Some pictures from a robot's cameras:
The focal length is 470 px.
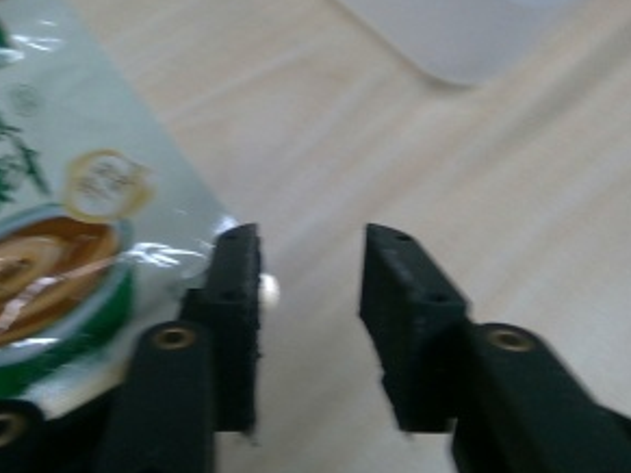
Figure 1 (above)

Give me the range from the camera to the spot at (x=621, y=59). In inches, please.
8.3

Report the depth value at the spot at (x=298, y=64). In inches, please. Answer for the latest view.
7.4

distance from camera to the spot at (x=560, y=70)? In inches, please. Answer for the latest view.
8.0

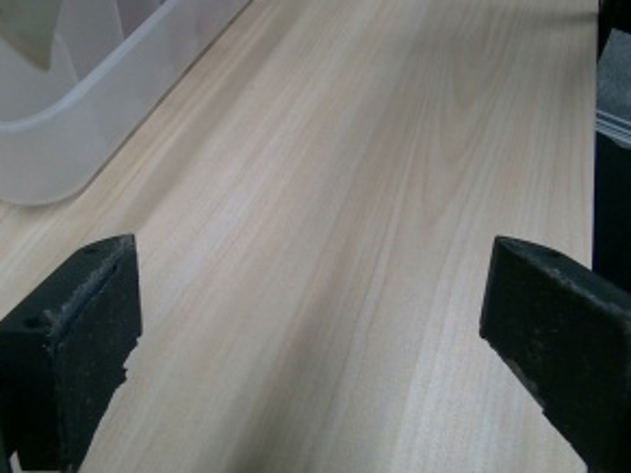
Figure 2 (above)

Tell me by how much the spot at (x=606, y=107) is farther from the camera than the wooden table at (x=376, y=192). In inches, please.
47.6

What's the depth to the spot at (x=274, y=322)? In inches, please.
6.5

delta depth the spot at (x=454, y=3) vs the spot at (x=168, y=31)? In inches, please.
5.0

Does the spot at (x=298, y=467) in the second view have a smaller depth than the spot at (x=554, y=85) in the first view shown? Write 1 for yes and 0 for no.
1

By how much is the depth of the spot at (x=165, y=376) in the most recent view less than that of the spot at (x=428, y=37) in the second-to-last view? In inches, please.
0.9

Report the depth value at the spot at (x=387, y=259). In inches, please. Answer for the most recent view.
7.5

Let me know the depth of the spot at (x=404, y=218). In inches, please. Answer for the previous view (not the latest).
6.6

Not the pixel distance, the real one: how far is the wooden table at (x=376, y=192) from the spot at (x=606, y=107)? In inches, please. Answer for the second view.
58.7

